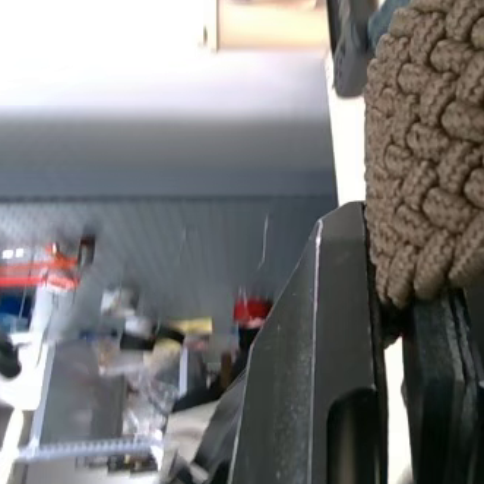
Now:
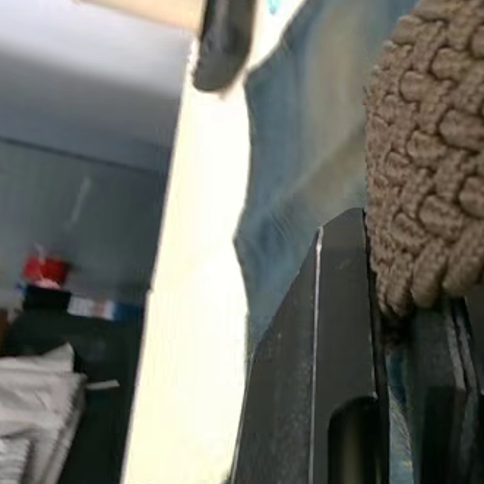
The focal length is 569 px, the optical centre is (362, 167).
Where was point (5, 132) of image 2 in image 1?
[187, 191]
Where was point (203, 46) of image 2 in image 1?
[337, 54]
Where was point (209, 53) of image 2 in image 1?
[344, 59]
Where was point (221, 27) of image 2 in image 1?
[349, 30]
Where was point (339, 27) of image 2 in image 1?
out of view
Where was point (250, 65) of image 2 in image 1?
hidden
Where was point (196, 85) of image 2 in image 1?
[339, 95]
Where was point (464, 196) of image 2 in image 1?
moved
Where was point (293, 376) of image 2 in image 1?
on the gripper
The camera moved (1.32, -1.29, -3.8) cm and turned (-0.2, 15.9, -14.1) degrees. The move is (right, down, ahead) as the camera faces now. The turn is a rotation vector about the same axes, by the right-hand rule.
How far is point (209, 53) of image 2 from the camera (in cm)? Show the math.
Same point in image 1: (344, 59)
Lens distortion: small
With the camera's turn undone = (344, 59) rotated by (0.2, -15.9, 14.1) degrees = (211, 31)
Parallax in y = 31 - 53 = -22 px
Pixels from centre = 31 - 167 = -136 px
Depth = (focal length × move down - pixels from centre × move ahead) / parallax = (569 × (-1.29) - (-136) × (-3.8)) / (-22) = (-734.01 - 516.8) / (-22) = -1250.81 / (-22) = 56.9 cm
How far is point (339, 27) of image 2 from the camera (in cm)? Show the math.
Same point in image 1: out of view, so can't triangulate
Estimated depth ≈ 39.7 cm
